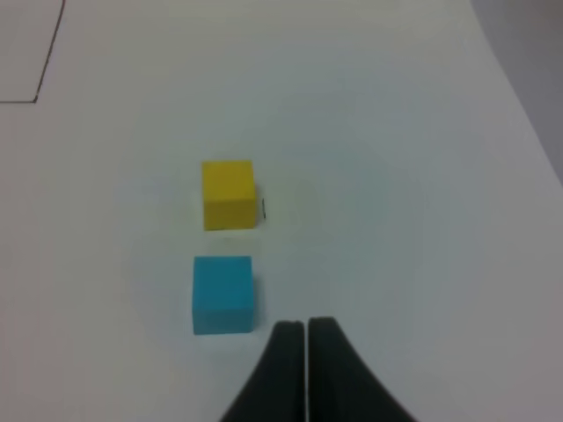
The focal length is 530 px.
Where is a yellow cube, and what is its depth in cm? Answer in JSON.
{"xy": [230, 191], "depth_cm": 38.9}
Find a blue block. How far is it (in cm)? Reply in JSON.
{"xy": [223, 285], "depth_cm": 34.3}
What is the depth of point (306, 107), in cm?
51.1
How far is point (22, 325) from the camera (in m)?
0.353
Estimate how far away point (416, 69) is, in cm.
56.1
